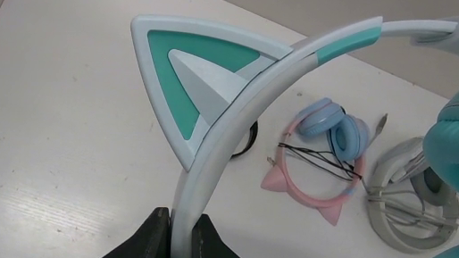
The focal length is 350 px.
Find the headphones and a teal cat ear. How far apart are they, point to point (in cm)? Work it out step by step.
Headphones: at (401, 163), depth ≈ 65.6 cm
Teal cat ear: at (196, 63), depth ≈ 10.7 cm
Gap across the image ≈ 38.8 cm
Depth gap = 65.6 − 10.7 = 54.9 cm
Distance = √(gap across the image² + depth gap²) = √(38.8² + 54.9²) = 67.2 cm
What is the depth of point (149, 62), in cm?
10.7
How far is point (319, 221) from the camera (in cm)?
66.9
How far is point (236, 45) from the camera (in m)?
0.107
